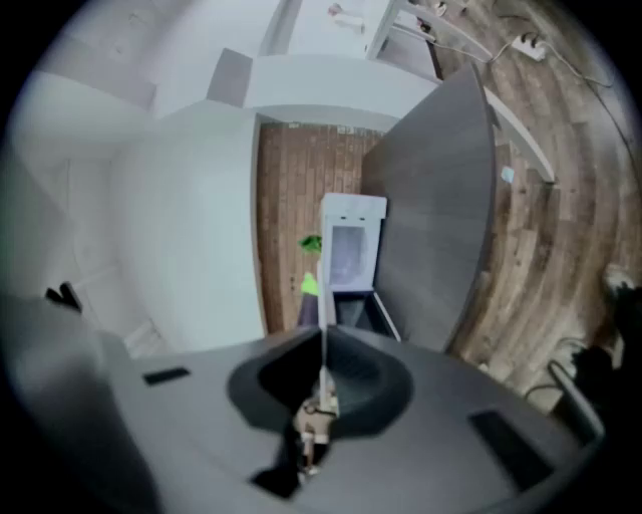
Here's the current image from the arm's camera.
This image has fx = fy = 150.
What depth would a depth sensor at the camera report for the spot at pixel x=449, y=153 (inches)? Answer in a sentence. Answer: The camera sees the spot at pixel x=449, y=153 at a depth of 9.5 inches.
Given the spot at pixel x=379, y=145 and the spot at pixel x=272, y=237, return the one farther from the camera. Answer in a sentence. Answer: Of the pair the spot at pixel x=379, y=145 and the spot at pixel x=272, y=237, the one farther out is the spot at pixel x=272, y=237.
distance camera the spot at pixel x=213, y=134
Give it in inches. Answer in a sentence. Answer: Measured from the camera, the spot at pixel x=213, y=134 is 25.0 inches away.
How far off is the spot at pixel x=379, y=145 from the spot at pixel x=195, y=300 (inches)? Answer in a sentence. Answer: The spot at pixel x=379, y=145 lies at a distance from the spot at pixel x=195, y=300 of about 62.0 inches.
